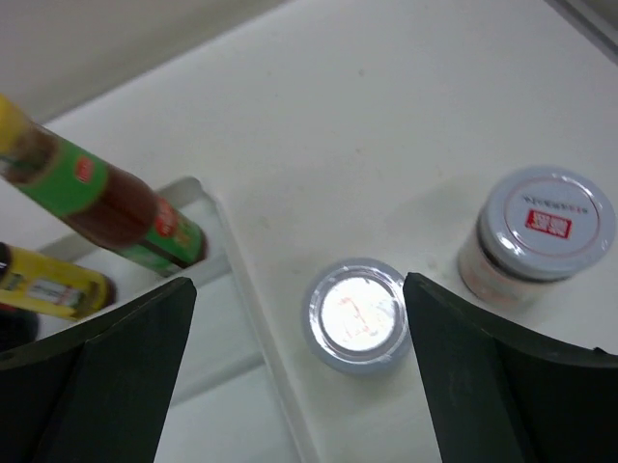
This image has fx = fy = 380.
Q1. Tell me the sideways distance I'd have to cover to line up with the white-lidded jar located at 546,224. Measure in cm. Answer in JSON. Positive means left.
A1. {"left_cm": -12.6}

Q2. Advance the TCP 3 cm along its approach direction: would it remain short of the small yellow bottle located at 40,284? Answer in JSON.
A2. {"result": true}

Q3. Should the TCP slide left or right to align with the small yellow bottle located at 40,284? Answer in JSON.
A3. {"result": "left"}

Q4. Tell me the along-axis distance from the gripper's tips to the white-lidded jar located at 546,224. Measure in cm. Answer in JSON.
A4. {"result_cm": 4.7}

